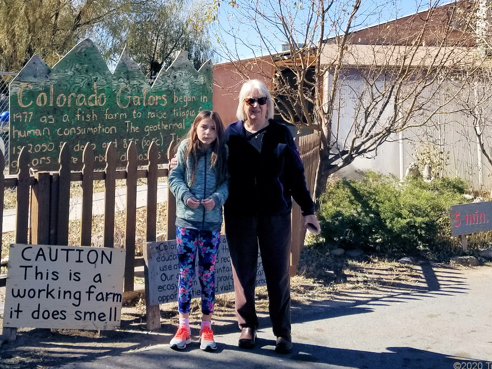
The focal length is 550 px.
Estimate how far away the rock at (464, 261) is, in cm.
611.3
